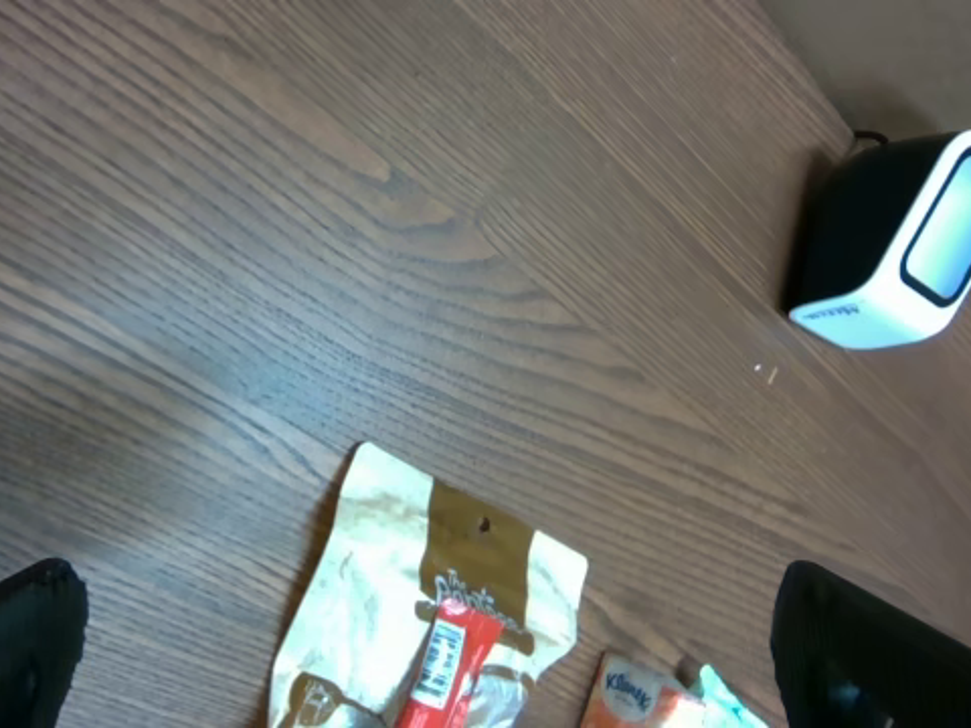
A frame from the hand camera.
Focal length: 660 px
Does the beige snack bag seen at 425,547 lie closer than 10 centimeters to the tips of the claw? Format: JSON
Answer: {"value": false}
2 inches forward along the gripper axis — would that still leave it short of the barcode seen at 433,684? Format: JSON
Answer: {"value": true}
